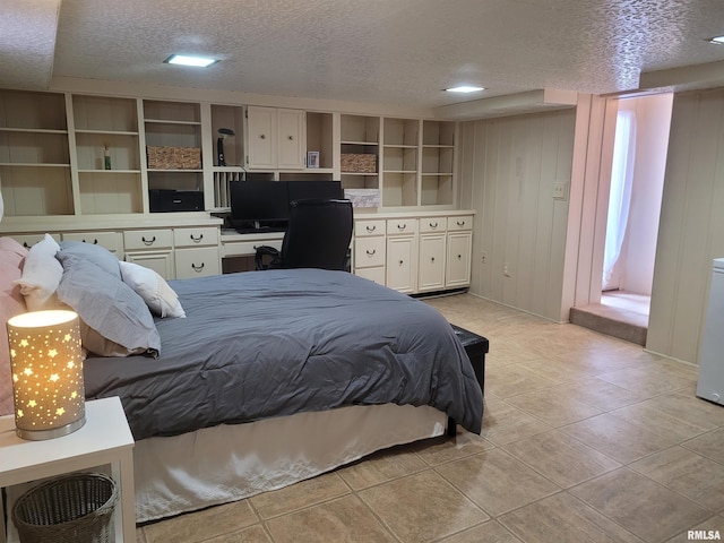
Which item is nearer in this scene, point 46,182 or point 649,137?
point 46,182

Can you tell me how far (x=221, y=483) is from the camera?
2137mm

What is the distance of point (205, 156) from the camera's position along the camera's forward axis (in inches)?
182

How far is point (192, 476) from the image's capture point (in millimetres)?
2076

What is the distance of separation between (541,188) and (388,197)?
1754 mm

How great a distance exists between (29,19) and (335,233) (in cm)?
239

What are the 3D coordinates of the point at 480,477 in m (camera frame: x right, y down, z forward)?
(0.54, 0.94, 2.37)

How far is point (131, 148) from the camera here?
4.60 metres

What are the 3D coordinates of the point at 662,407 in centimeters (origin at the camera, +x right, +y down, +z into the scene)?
(179, 81, 311)

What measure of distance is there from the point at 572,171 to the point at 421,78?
5.60 feet

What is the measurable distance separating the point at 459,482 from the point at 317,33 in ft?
7.29

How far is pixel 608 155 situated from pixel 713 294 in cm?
205

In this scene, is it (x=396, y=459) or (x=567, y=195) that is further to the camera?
(x=567, y=195)

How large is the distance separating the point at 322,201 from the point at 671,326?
2.73 meters

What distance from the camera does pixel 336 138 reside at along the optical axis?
5203 mm

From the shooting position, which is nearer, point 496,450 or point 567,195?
point 496,450

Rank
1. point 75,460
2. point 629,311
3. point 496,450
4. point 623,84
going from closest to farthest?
point 75,460
point 496,450
point 623,84
point 629,311

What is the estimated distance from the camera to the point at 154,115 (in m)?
4.59

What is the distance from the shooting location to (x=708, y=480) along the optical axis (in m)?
2.37

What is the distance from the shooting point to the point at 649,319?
3992mm

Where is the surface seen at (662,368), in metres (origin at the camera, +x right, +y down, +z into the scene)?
(2.14, 0.69, 3.72)

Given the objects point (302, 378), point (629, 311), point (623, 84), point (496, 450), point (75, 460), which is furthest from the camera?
point (629, 311)

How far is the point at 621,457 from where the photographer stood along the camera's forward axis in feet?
8.36
